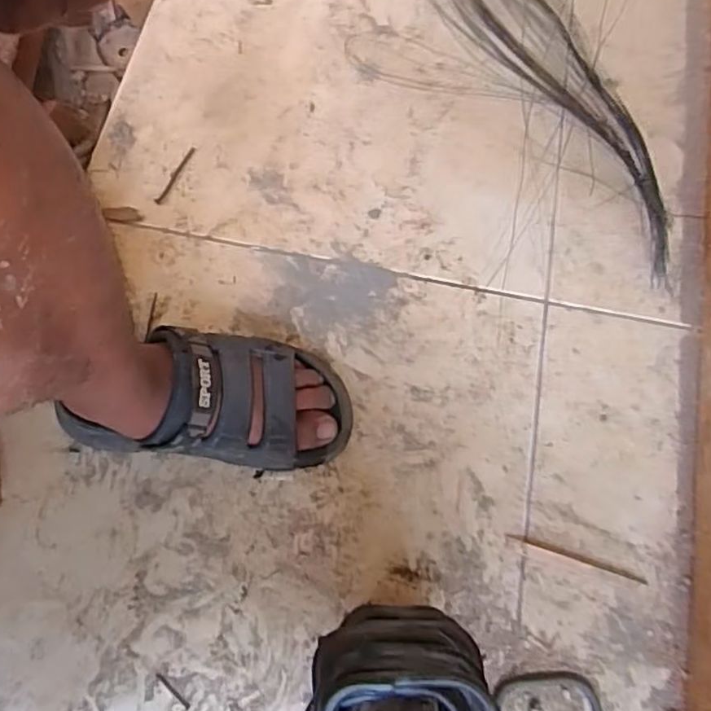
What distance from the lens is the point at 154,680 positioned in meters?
0.509

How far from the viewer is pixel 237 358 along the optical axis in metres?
0.523

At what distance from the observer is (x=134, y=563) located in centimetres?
53.1

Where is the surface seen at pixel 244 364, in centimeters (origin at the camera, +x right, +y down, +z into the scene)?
(-9.6, 0.7, 52.3)

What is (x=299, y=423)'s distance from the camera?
539mm

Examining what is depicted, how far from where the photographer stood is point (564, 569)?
0.552 meters

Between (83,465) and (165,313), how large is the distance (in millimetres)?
163

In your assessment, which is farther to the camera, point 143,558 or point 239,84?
point 239,84

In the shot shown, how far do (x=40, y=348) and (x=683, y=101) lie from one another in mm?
726

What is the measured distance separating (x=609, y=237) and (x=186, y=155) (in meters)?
0.450

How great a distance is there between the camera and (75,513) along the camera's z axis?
54.2cm

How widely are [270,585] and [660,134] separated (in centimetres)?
60.5

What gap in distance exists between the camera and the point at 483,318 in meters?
0.617

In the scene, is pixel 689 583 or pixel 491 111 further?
pixel 491 111

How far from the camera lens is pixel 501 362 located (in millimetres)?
605

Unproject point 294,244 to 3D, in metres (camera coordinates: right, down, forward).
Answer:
(-0.064, -0.115, 0.630)

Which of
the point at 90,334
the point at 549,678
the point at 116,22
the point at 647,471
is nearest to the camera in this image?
the point at 90,334

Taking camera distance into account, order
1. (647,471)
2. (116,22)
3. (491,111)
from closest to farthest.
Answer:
(647,471), (491,111), (116,22)

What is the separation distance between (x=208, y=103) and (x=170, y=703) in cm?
59.1

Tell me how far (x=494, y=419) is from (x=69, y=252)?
1.446 feet

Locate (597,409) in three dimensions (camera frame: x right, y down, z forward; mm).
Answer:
(217, 47, 596)

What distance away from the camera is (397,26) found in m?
0.713
